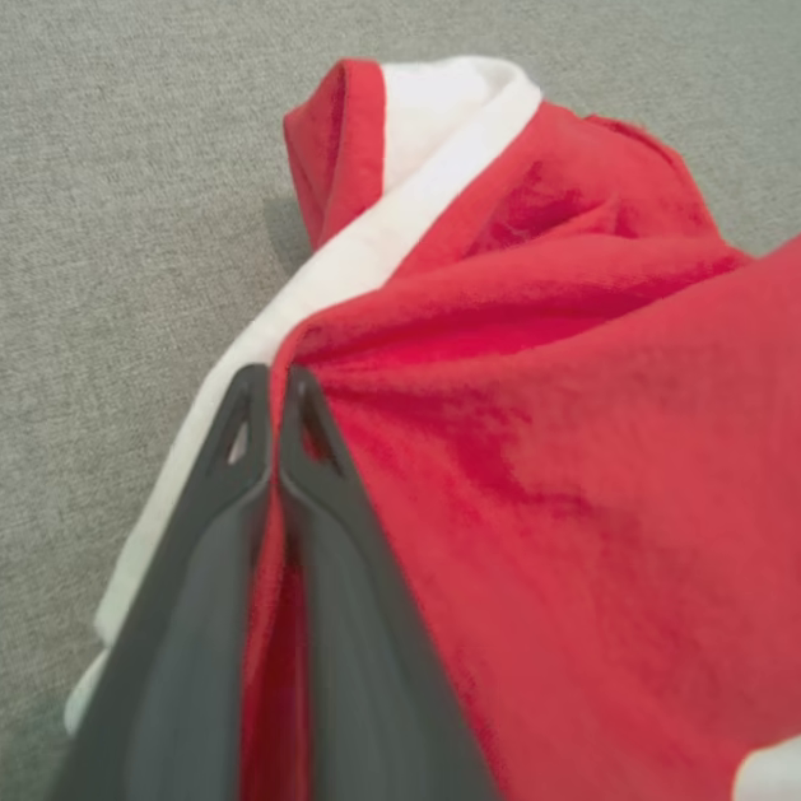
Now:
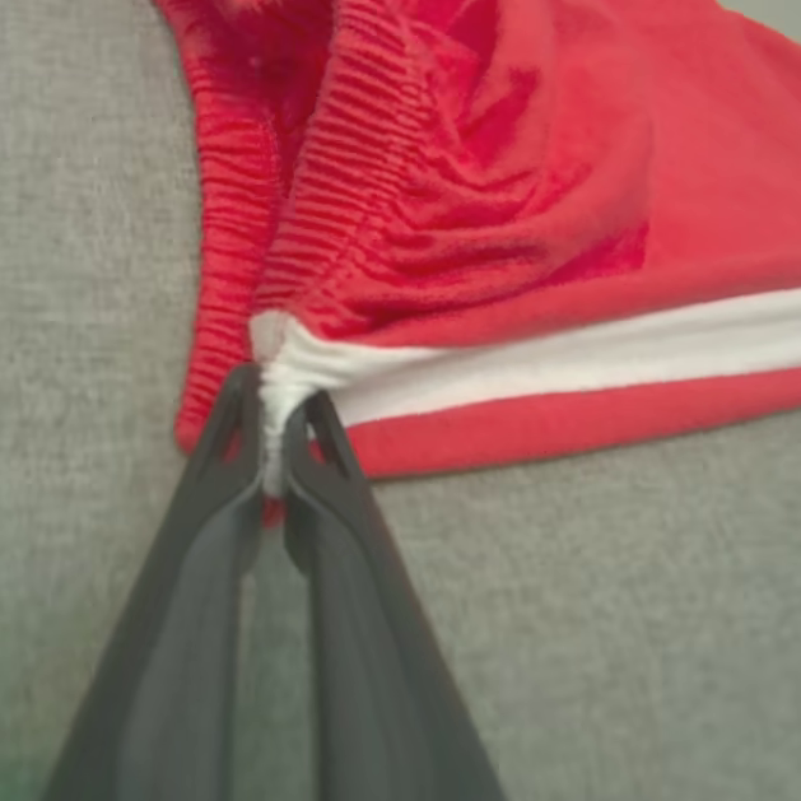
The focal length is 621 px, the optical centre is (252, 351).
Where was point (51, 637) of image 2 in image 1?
out of view
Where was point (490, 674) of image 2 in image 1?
out of view
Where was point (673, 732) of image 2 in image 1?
out of view
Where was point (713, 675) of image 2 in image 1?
out of view
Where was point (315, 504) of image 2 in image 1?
on the gripper
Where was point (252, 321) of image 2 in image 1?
moved
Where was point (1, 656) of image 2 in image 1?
out of view
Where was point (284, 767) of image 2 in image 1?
out of view
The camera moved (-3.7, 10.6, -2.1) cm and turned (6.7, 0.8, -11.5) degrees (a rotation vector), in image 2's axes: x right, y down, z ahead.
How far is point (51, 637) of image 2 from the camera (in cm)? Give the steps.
Same point in image 1: out of view, so can't triangulate
Estimated depth: about 8.0 cm
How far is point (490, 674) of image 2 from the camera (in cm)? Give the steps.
Same point in image 1: out of view, so can't triangulate
Estimated depth: about 9.5 cm
